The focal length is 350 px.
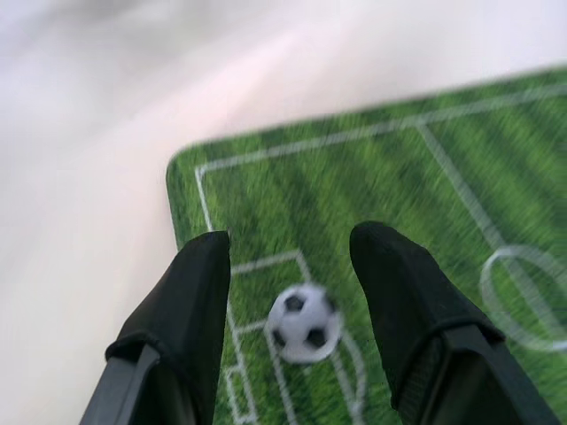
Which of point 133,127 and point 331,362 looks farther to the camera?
point 133,127

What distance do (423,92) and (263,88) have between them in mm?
77

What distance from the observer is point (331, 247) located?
129 mm

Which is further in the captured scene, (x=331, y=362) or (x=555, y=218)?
(x=555, y=218)

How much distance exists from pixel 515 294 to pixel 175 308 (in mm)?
120

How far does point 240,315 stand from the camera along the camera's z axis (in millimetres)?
117

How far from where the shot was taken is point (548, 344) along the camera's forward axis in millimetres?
116

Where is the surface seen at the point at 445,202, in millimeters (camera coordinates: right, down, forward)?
(67, -4, 139)

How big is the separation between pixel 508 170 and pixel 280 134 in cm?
9.8

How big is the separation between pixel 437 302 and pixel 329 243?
0.068 m

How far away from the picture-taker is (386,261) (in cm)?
7.7

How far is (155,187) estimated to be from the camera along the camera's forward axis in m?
0.146

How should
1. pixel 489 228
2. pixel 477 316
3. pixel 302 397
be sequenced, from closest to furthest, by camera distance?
1. pixel 477 316
2. pixel 302 397
3. pixel 489 228

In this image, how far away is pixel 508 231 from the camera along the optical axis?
134mm

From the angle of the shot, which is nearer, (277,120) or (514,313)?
(514,313)

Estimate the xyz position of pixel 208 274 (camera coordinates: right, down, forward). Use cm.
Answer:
(-1.5, 1.3, 7.4)

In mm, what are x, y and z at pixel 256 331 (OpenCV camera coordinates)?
(-7, 39, 114)

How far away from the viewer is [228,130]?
0.156 m

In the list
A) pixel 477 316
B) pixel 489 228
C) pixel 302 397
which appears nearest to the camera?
pixel 477 316

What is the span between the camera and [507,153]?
0.494ft

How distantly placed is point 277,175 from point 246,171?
0.043ft

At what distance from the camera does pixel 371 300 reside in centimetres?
8.8

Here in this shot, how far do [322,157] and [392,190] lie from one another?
0.032m
